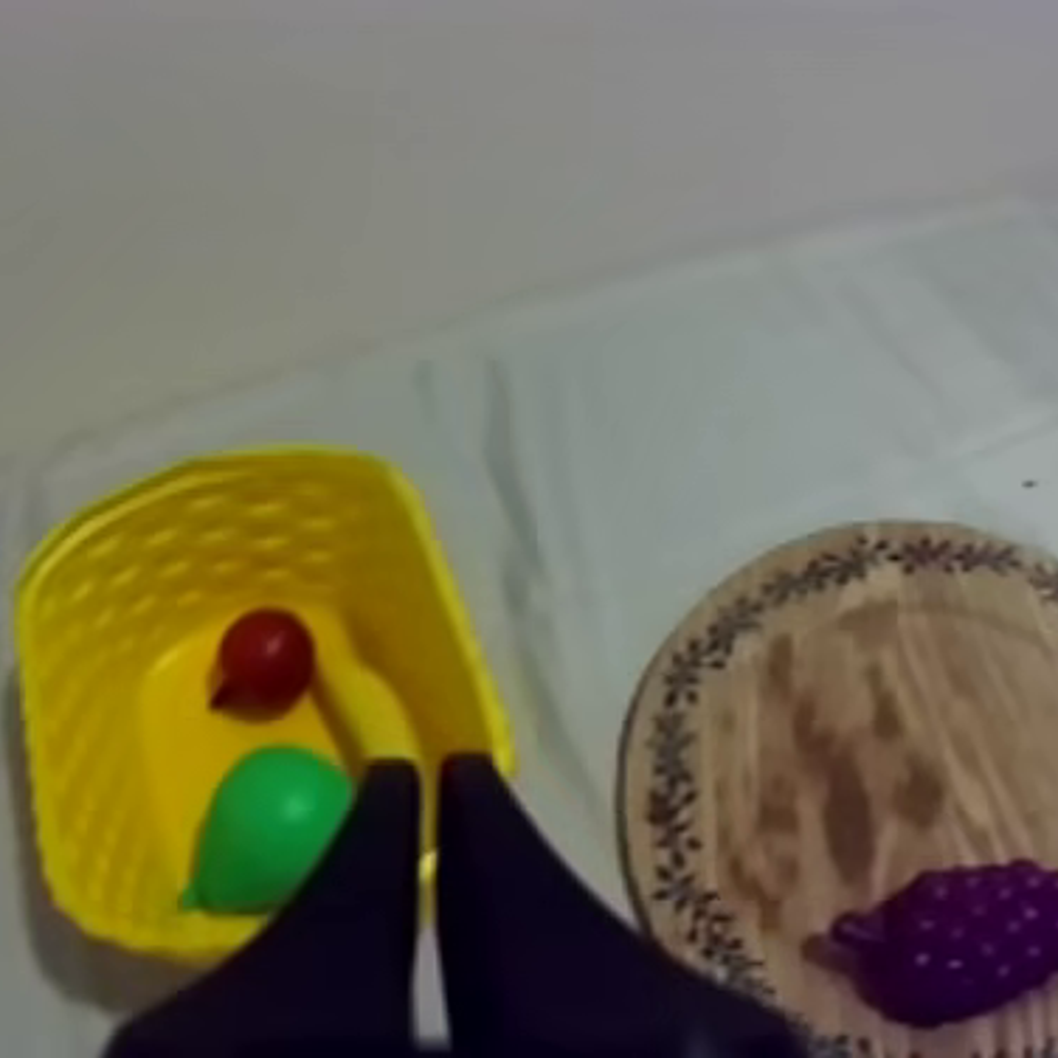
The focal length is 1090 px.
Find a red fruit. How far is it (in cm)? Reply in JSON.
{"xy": [265, 654], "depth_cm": 52.8}
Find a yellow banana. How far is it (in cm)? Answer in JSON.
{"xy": [367, 713], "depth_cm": 53.1}
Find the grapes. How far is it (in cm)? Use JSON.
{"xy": [963, 935], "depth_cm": 40.3}
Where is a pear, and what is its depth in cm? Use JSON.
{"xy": [274, 825], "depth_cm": 44.8}
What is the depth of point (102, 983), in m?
0.48
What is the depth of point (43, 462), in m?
0.68
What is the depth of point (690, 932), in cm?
45.1
